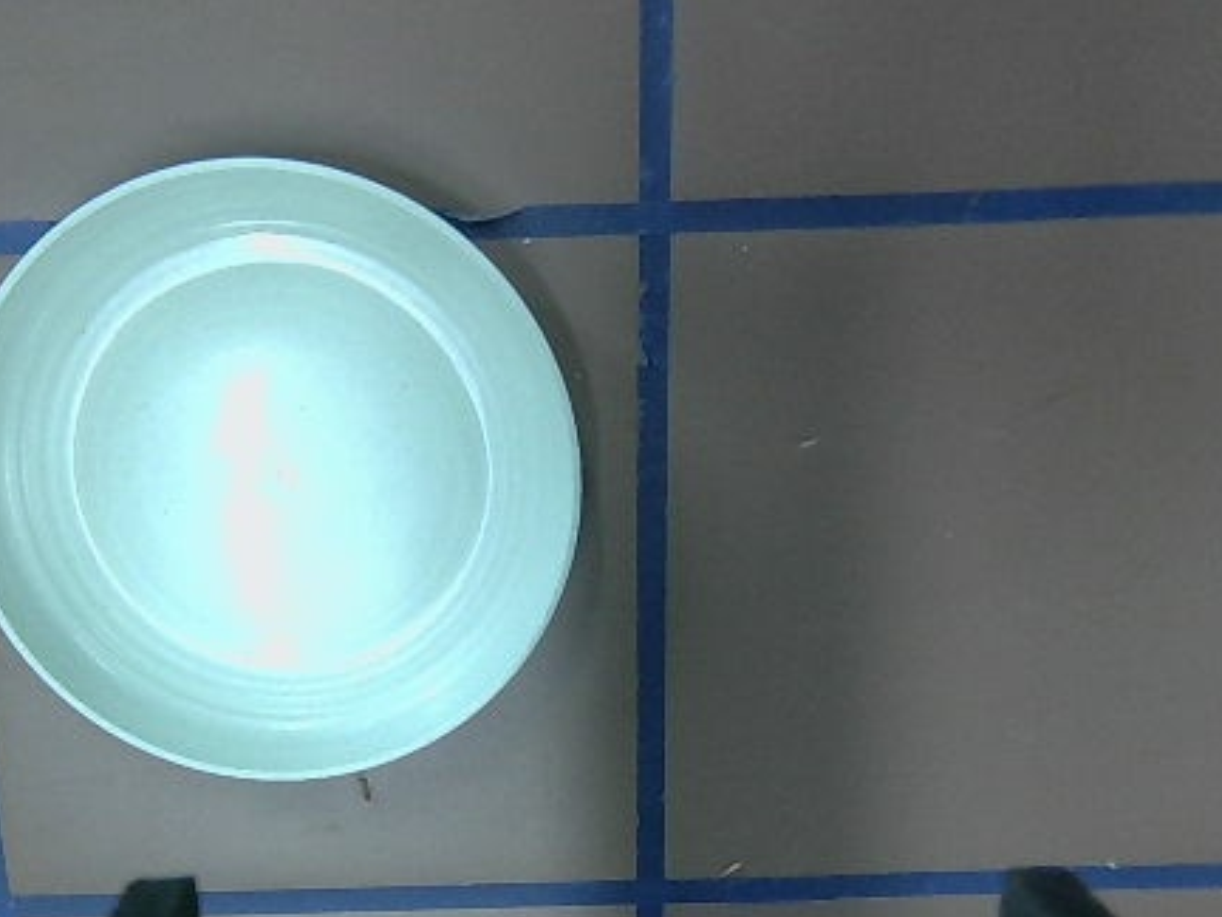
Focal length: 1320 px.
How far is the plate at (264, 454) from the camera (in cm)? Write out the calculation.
Physical size ≈ 19.6 cm
Opposite edges: (264, 159), (264, 776)
Apparent size = 776 − 159 = 617 px
Distance = focal length × physical size / apparent size = 1320 × 19.6 / 617 = 41.9 cm
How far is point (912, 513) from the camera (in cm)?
43.9
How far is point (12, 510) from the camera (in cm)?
42.4
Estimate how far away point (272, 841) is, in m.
0.474
